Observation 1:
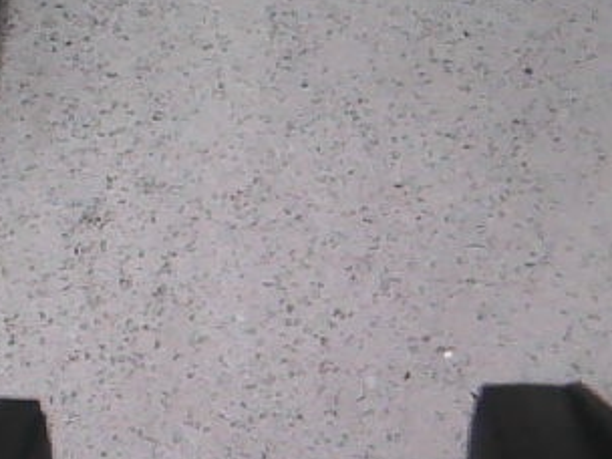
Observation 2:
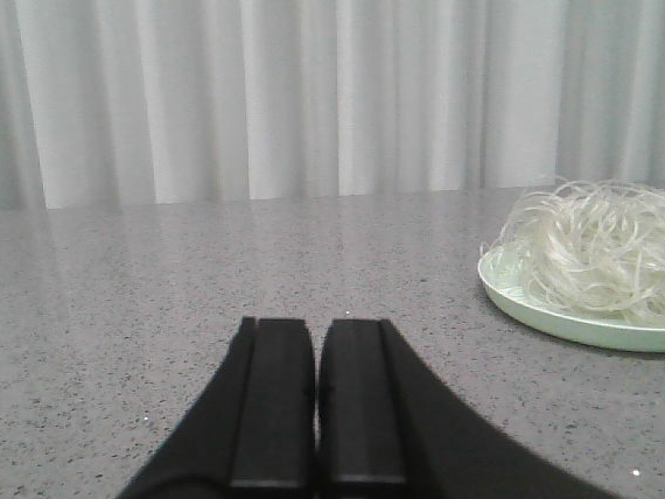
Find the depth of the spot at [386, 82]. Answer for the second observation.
30.6 inches.

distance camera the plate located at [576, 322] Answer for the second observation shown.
That's 13.8 inches.

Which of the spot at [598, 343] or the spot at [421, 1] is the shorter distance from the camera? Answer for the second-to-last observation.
The closer one is the spot at [598, 343].

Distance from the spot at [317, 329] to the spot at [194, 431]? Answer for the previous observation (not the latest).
They're about 2.0 inches apart.

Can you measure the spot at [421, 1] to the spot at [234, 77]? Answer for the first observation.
~3.3 inches

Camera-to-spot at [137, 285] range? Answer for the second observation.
About 19.8 inches.

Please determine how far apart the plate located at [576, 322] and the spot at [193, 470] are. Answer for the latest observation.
Estimated: 12.8 inches.

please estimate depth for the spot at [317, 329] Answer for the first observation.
The camera is 12.4 inches from the spot at [317, 329].

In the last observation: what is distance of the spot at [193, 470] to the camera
2.8 inches from the camera.

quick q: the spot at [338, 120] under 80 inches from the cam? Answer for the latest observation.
yes

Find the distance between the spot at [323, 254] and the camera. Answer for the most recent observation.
Maybe 22.1 inches.

